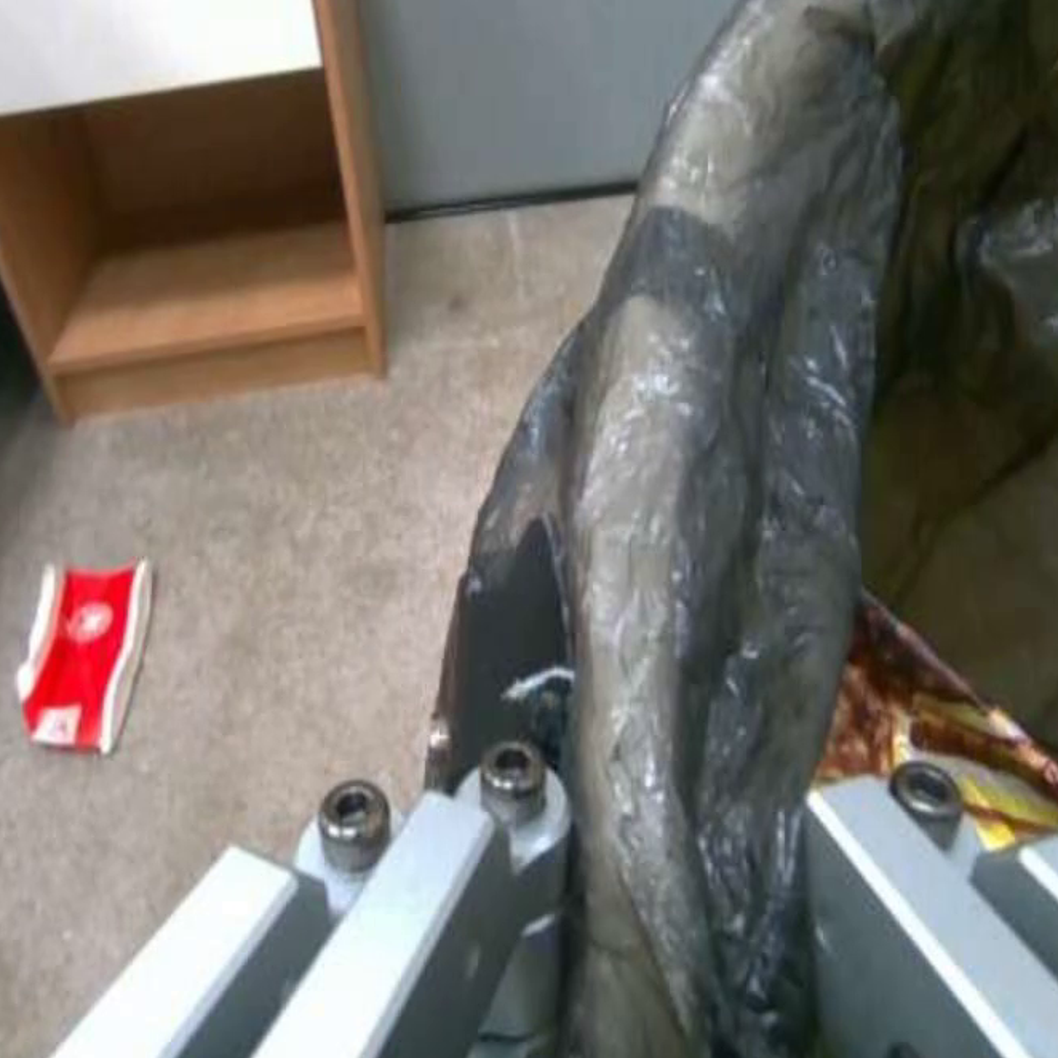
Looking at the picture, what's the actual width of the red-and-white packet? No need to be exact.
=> 0.10 m
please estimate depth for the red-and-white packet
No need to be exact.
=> 0.69 m
